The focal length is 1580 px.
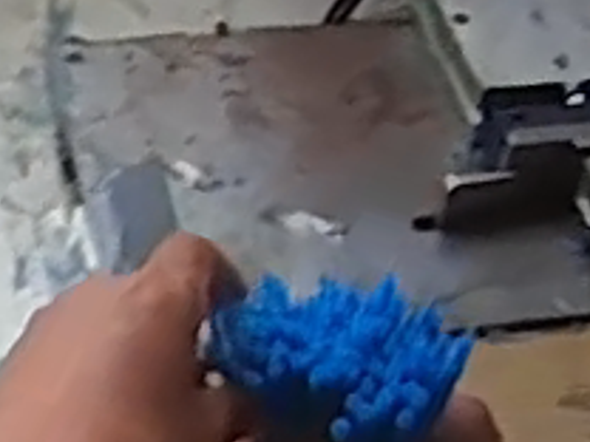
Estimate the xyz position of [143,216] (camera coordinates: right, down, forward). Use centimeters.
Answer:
(-7.4, -0.2, 77.3)

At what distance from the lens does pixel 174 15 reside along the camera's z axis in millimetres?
921

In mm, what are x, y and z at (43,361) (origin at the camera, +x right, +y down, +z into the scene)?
(-78, 44, 490)

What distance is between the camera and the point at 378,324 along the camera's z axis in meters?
0.558

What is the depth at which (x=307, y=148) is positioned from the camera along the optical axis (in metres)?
0.827

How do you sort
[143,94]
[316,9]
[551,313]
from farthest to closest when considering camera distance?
[316,9] > [143,94] > [551,313]

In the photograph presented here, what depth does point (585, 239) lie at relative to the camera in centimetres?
78.0

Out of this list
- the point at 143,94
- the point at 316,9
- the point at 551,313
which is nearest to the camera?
the point at 551,313

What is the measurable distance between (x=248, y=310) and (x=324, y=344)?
0.030m

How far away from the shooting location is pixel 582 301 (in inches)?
30.17

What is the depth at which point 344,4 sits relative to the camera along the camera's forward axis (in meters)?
0.938

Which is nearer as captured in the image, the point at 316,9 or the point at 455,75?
the point at 455,75

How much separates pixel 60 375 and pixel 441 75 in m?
0.424

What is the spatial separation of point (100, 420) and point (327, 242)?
31.7cm

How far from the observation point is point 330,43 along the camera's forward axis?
0.906m

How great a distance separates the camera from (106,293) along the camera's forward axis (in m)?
0.512

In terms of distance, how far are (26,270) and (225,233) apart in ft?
0.325

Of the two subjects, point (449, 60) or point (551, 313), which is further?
point (449, 60)

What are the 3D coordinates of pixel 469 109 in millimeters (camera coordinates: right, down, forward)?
(91, -58, 830)

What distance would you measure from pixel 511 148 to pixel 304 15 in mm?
207

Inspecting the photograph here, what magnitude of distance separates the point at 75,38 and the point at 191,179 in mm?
132

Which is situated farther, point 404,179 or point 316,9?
point 316,9

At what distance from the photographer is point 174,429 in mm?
497
